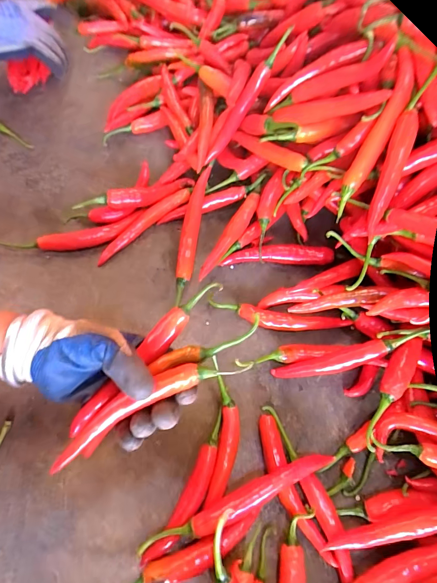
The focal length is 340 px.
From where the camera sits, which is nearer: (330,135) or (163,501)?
(163,501)

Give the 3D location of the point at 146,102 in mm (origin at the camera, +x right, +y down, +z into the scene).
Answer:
(-102, -266, 478)

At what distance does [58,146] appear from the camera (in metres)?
0.473

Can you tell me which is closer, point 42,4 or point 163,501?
point 163,501

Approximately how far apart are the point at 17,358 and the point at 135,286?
0.148 m

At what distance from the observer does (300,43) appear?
0.376 metres

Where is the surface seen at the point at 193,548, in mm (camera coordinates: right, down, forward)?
(-22, 223, 294)

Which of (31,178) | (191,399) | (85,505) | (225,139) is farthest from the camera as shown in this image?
(31,178)

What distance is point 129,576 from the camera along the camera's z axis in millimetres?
296

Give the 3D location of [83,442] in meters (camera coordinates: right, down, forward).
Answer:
(-0.104, 0.116, 0.261)

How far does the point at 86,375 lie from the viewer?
0.945 ft

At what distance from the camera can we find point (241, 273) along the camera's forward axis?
407mm

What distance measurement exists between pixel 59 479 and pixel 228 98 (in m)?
0.438

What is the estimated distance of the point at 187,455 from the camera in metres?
0.334

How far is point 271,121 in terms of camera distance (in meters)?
0.369

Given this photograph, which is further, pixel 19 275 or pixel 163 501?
pixel 19 275

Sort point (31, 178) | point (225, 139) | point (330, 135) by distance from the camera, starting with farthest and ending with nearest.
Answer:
point (31, 178), point (225, 139), point (330, 135)

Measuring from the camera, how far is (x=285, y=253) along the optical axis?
39.8 centimetres

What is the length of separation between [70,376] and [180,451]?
0.435ft

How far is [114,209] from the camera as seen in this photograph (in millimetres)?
410

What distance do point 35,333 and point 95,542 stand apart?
0.639ft

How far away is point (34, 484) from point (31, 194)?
34.3cm

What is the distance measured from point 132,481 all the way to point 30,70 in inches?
21.60
